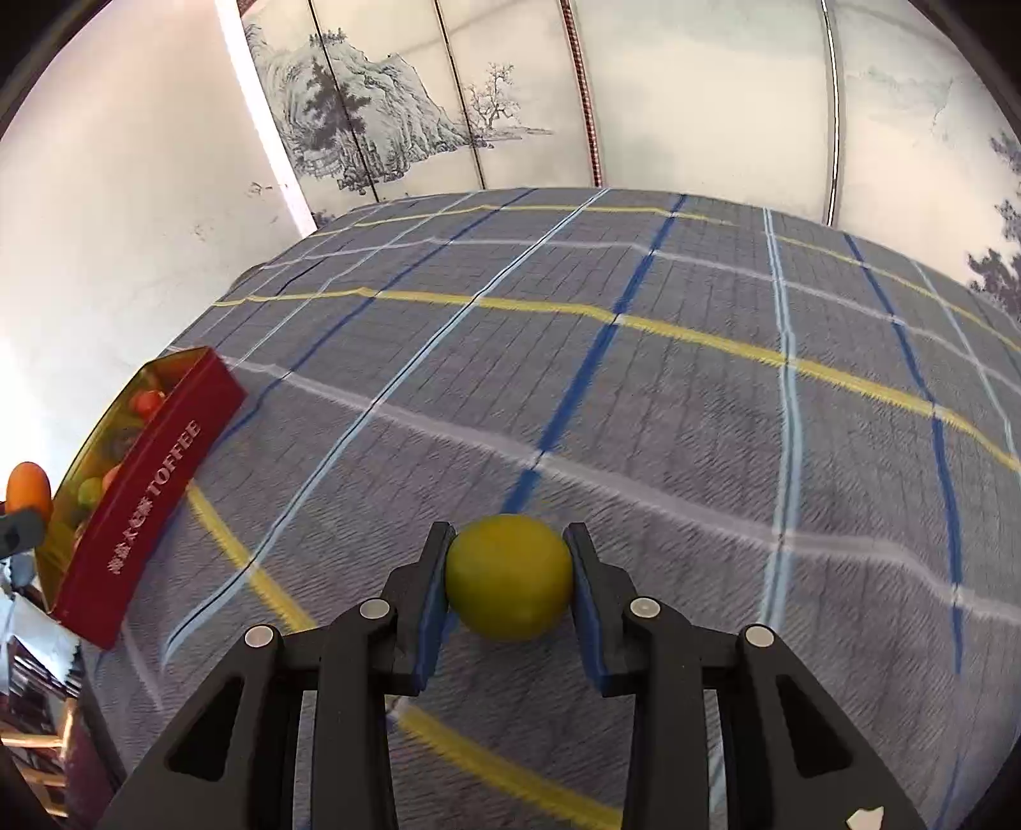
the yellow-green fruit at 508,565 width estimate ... 0.034 metres
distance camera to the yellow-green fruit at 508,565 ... 0.096 metres
